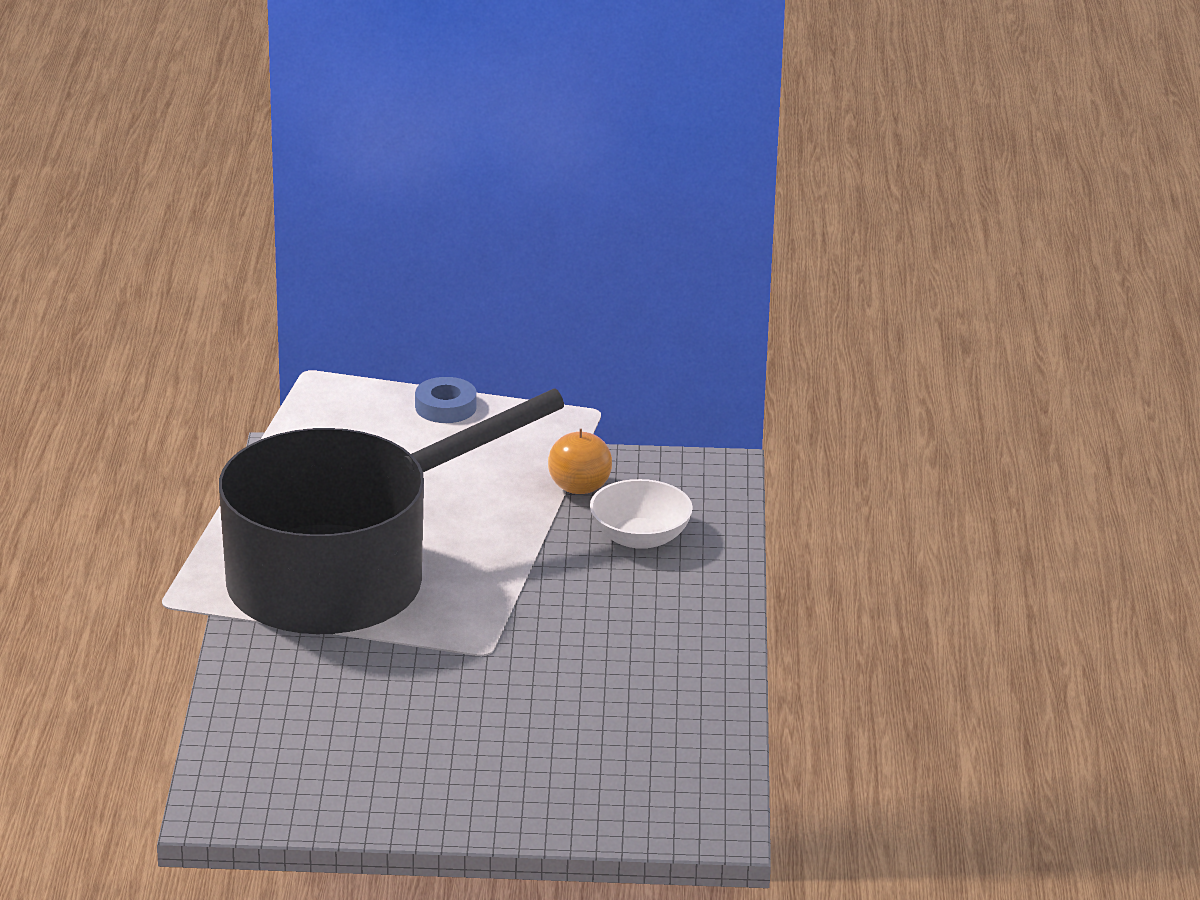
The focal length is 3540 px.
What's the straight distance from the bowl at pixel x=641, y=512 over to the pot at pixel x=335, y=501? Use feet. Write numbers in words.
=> One foot
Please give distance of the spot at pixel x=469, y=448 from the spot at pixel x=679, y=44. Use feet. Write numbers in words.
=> Two feet
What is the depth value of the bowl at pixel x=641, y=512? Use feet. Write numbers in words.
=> Twelve feet
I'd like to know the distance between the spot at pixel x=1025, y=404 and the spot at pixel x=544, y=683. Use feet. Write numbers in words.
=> Eight feet
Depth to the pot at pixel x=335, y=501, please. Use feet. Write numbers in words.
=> Twelve feet
